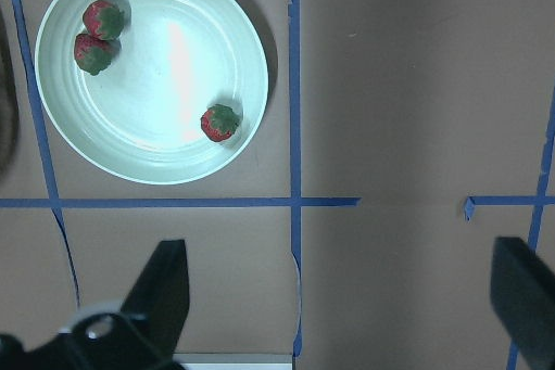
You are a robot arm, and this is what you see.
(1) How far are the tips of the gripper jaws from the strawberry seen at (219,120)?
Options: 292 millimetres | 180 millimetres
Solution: 292 millimetres
